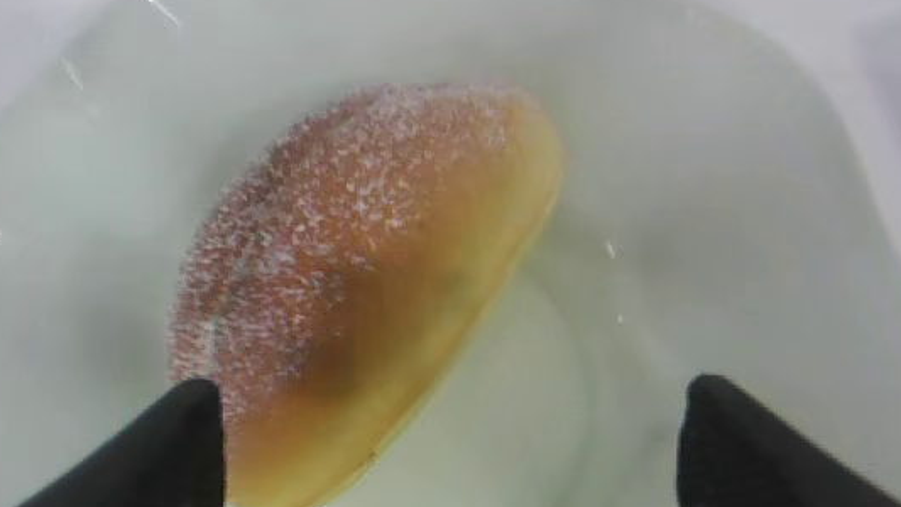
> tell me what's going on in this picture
a gripper's two dark fingertips are at the bottom of a close-up, slightly blurry view of a rounded food-like item resting in a pale dish.
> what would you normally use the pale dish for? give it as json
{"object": "pale dish", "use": "holding or serving food"}
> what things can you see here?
there's a pale see-through dish, a curved yellow and brown item with white specks, and two dark gripper tips.
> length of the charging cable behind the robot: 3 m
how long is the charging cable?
the charging cable is 3 m long.
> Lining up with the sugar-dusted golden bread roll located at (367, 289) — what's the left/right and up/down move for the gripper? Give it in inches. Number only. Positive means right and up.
(-0.6, +0.0)
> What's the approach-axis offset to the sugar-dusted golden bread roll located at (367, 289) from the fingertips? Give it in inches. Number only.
1.9
